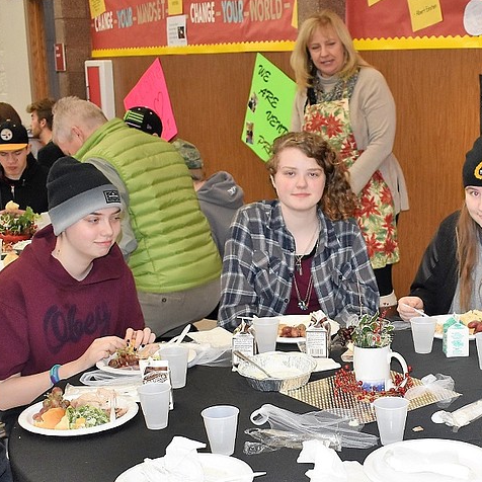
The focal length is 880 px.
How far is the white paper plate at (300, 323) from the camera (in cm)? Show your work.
Endpoints: (279, 332), (340, 326)
Actual size ≈ 20.2 cm
Apparent size = √((340 - 279)² + (332 - 326)²) = 61 px
Depth = focal length × actual size / apparent size = 880 × 20.2 / 61 = 291.4 cm
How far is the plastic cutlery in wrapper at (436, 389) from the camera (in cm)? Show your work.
Endpoints: (405, 397), (461, 394)
Actual size ≈ 14.8 cm
Apparent size = √((461 - 405)² + (397 - 394)²) = 56 px
Depth = focal length × actual size / apparent size = 880 × 14.8 / 56 = 232.6 cm
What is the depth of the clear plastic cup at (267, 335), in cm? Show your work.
Endpoints: (265, 317), (265, 352)
Actual size ≈ 10.8 cm
Apparent size = 352 - 317 = 35 px
Depth = focal length × actual size / apparent size = 880 × 10.8 / 35 = 271.5 cm
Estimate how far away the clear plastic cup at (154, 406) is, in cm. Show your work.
Endpoints: (154, 382), (154, 430)
Actual size ≈ 11.6 cm
Apparent size = 430 - 382 = 48 px
Depth = focal length × actual size / apparent size = 880 × 11.6 / 48 = 212.7 cm
